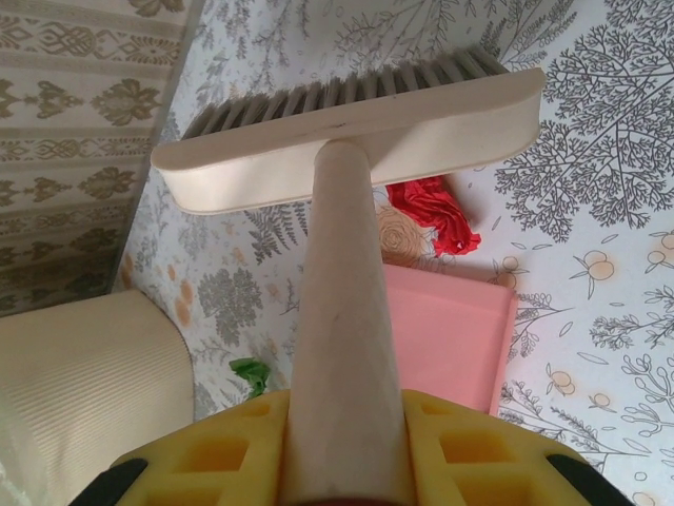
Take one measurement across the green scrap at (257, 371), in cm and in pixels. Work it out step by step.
Actual span: about 2.8 cm
Endpoints: (243, 379), (267, 366)
Apparent span = sqrt((267 - 243)^2 + (379 - 366)^2) = 27 px
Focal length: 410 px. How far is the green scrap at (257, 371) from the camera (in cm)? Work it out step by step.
Distance from the camera = focal length * actual span / apparent span = 410 * 2.8 / 27 = 42.5 cm
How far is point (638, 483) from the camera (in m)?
0.21
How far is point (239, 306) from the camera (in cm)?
43.4
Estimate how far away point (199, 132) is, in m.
0.19
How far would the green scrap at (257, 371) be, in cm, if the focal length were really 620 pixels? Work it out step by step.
Distance from the camera = focal length * actual span / apparent span = 620 * 2.8 / 27 = 64.3 cm
